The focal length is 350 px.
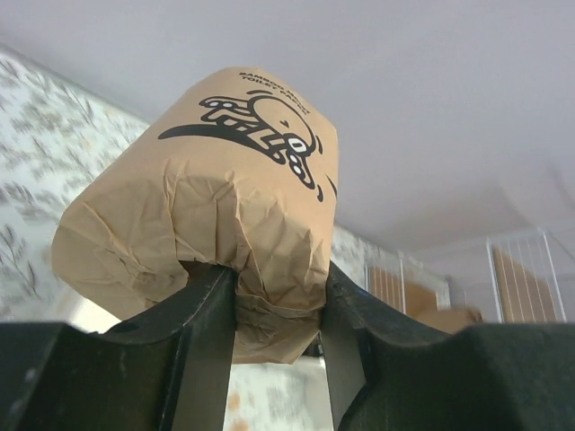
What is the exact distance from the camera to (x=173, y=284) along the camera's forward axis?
0.12m

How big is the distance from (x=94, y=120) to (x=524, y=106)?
50.7 centimetres

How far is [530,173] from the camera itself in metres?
0.53

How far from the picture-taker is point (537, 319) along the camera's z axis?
2.058ft

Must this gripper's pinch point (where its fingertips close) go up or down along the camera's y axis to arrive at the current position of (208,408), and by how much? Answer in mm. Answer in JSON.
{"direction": "down", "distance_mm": 29}

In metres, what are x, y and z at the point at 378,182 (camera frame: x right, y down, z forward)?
(0.163, -0.060, 0.583)

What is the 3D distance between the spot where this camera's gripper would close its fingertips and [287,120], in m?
0.06

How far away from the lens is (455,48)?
347 mm

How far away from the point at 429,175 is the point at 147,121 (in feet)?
1.40

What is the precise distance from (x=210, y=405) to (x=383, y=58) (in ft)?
1.22

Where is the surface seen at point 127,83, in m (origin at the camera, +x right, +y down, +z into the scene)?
(-0.185, -0.162, 0.421)

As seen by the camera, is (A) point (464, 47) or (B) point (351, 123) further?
(B) point (351, 123)

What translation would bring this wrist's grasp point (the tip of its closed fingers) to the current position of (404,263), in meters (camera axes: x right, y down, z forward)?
(0.301, 0.090, 0.699)

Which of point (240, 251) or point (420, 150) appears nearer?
point (240, 251)

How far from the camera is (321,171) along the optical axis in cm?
14.8

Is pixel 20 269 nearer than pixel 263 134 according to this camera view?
No

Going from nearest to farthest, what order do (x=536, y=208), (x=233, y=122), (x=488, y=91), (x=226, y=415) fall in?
(x=233, y=122) → (x=488, y=91) → (x=226, y=415) → (x=536, y=208)

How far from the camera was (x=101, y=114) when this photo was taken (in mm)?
424

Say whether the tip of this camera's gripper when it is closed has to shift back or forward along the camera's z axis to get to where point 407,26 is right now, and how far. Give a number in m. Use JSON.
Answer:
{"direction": "forward", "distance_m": 0.181}

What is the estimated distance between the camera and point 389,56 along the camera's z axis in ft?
1.18

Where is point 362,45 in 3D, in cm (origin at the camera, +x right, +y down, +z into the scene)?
(8.3, -17.5, 35.2)

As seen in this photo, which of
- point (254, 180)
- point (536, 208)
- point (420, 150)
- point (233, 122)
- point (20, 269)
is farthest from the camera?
point (536, 208)

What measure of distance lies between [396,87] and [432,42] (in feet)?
0.20

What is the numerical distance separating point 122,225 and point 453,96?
0.41m

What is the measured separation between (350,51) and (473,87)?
14.9cm

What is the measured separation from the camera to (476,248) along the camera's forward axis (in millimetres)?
831

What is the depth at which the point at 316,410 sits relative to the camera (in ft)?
1.71
